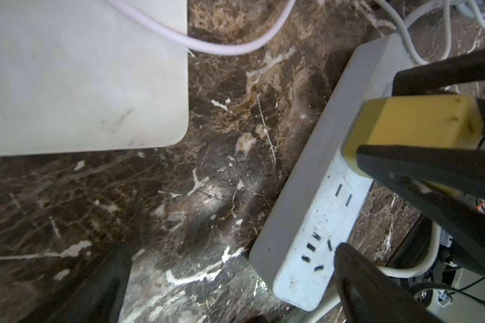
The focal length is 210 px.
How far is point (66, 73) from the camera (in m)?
0.07
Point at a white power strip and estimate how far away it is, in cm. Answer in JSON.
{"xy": [310, 222], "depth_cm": 11.6}
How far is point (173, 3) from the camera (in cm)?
8.8
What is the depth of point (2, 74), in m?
0.07
